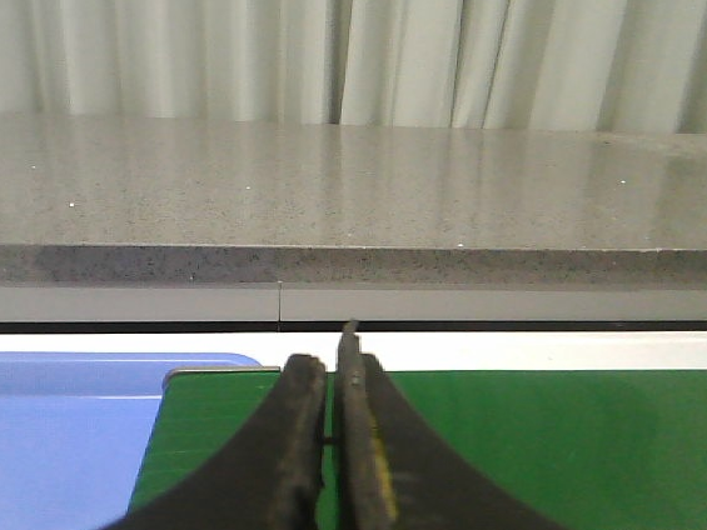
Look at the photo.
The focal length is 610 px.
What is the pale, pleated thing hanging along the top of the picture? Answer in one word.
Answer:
Curtain
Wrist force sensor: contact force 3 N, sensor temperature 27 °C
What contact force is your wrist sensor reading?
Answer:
3 N
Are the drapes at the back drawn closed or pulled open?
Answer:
They are drawn closed.
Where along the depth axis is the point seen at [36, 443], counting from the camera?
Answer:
It's 449 millimeters away.
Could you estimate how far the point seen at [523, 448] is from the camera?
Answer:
Depth: 378 millimeters.
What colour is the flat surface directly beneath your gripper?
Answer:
Dark green
